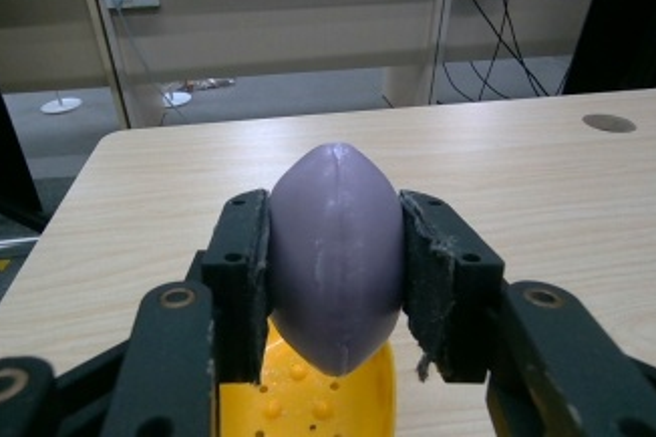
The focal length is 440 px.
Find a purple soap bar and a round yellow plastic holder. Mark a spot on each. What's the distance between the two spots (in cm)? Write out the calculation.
Purple soap bar: at (337, 226), depth ≈ 8.3 cm
Round yellow plastic holder: at (304, 401), depth ≈ 18.3 cm
Offset in the image plane ≈ 8.1 cm
Depth offset = 18.3 − 8.3 = 10.0 cm
Distance = √(offset in the image plane² + depth offset²) = √(8.1² + 10.0²) = 12.9 cm
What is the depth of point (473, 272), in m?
0.072
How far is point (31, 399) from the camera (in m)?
0.051
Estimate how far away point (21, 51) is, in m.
1.861
